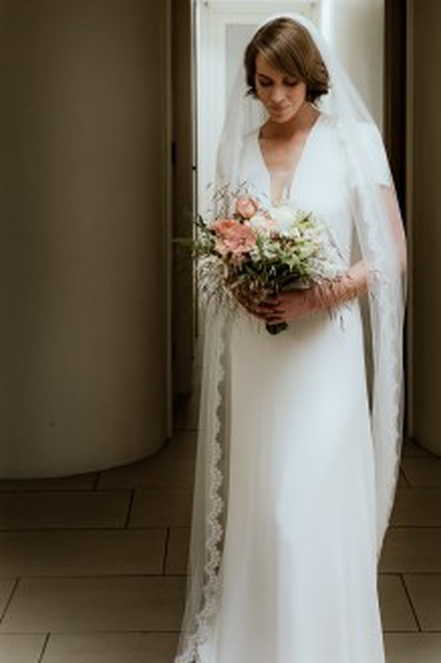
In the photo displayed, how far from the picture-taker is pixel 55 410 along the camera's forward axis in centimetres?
645

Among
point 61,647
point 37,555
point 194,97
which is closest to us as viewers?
point 61,647

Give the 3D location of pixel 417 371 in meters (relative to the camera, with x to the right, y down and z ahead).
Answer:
(1.13, 0.23, 7.07)

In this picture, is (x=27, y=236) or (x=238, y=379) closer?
(x=238, y=379)

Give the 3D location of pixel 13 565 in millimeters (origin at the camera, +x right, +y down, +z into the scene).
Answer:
(-872, 979, 5274)

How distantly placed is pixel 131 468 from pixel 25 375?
30.5 inches

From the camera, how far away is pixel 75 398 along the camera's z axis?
6471 millimetres

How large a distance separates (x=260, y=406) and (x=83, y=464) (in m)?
3.01

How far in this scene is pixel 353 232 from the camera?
12.7 ft

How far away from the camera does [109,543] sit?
552 centimetres

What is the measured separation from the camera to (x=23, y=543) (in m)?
5.55

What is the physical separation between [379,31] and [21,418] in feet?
12.0

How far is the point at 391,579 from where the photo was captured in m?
5.05

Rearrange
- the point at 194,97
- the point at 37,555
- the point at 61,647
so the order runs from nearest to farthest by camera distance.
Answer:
the point at 61,647, the point at 37,555, the point at 194,97

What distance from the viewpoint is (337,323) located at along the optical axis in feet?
12.1

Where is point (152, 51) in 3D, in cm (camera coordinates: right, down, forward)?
(-37, -151, 660)

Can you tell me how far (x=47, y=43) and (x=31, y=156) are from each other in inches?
22.7

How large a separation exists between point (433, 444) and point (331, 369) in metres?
3.39

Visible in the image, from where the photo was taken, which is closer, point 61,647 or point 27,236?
point 61,647

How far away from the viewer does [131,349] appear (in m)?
6.59

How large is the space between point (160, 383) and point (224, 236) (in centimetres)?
352

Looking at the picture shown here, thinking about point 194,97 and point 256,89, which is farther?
point 194,97

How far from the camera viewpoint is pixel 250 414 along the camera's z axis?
3.75 metres
